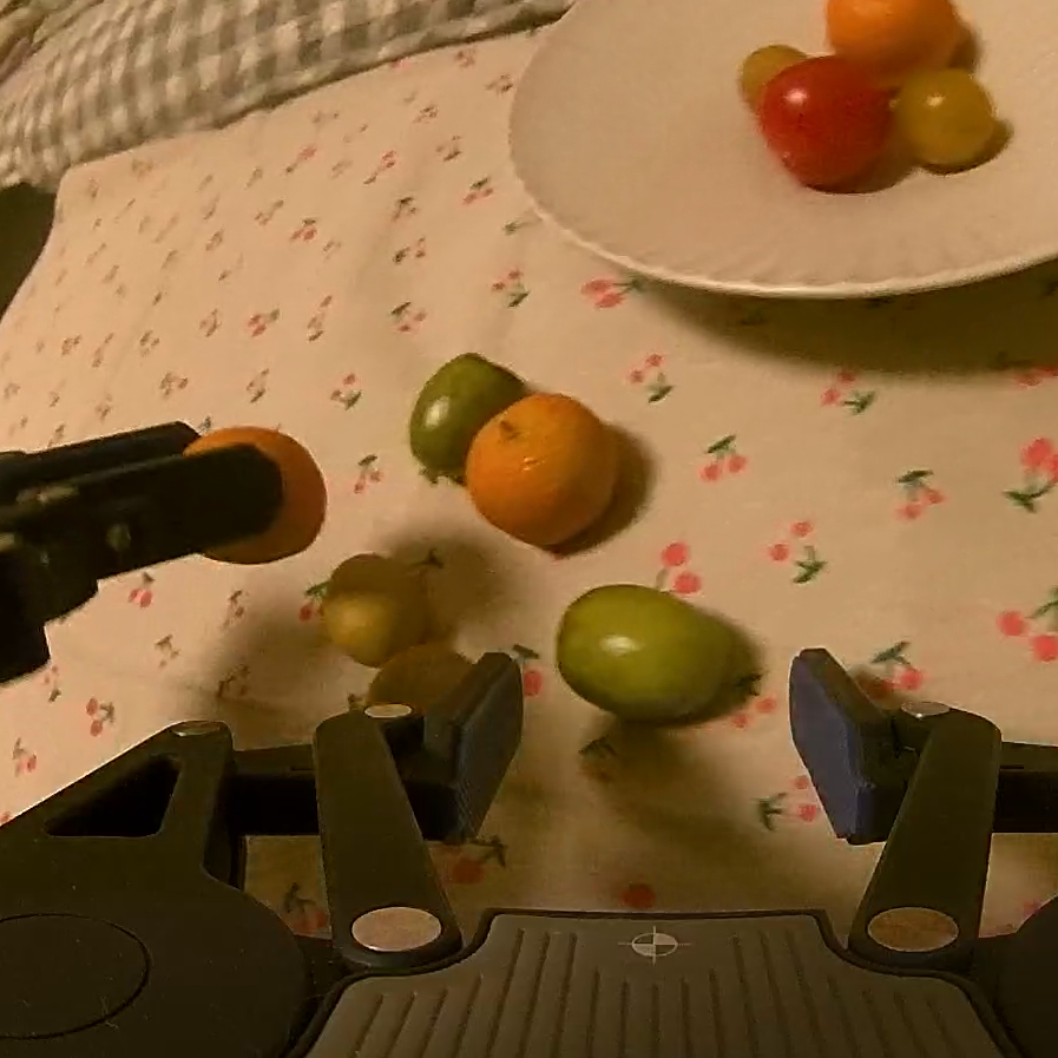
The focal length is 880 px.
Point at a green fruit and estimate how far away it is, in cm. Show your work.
Position in the image: (643, 649)
Endpoints: (562, 618), (721, 691)
Span in the image = √((721 - 562)² + (691 - 618)²) = 175 px
Physical span ≈ 3.5 cm
Depth = focal length × physical span / span in the image = 880 × 3.5 / 175 = 17.6 cm
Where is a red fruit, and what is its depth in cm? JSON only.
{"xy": [821, 116], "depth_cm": 22.2}
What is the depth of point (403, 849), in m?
0.068
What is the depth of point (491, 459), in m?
0.202
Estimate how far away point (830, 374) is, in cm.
21.1
